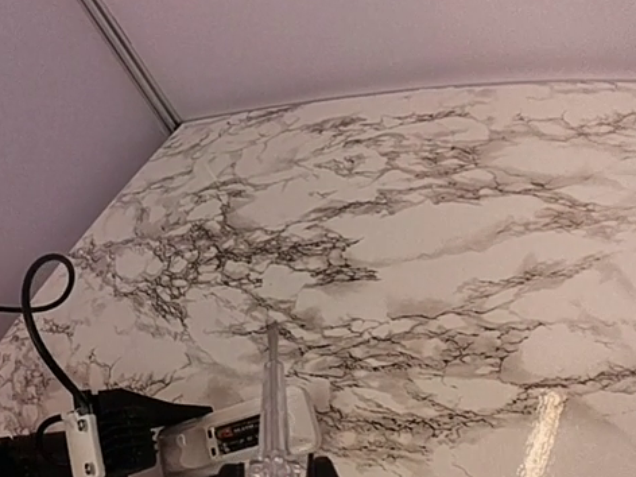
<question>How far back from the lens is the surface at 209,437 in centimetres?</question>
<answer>30.9</answer>
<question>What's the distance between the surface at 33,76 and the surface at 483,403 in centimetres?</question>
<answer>83.2</answer>
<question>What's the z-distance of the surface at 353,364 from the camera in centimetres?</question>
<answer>35.4</answer>
